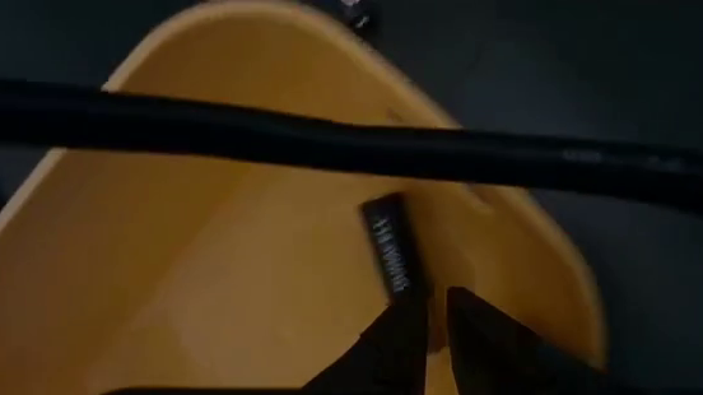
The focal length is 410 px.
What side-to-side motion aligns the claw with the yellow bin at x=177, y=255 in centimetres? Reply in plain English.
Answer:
Estimate: 7.7 cm to the left.
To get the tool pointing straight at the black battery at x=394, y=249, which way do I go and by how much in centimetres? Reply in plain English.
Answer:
Translate 1.1 cm to the left and 1.1 cm up.
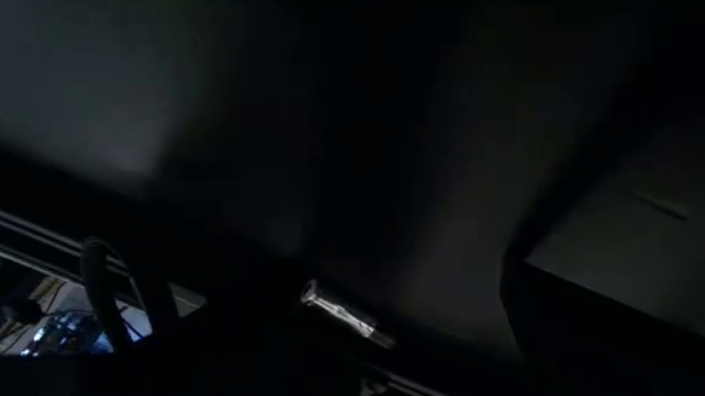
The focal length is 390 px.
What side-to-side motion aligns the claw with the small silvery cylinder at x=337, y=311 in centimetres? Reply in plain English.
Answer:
Estimate: 2.1 cm to the left.
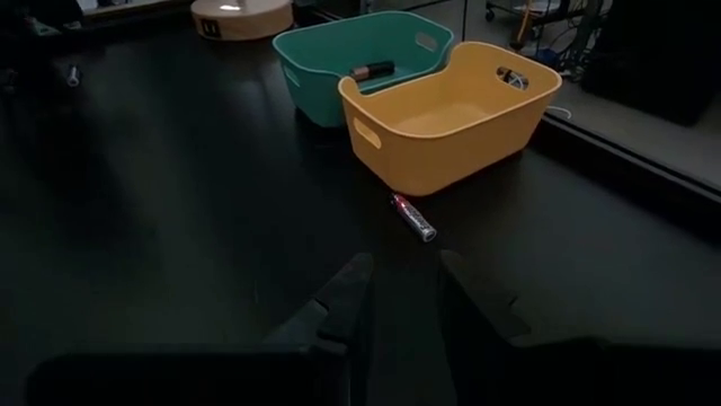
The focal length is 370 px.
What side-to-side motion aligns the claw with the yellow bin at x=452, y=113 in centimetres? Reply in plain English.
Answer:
Estimate: 7.3 cm to the right.
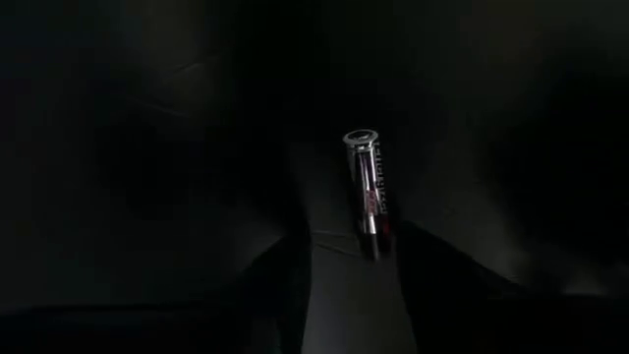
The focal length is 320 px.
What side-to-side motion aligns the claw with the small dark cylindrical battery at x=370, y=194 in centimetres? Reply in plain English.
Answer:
Estimate: 0.6 cm to the right.
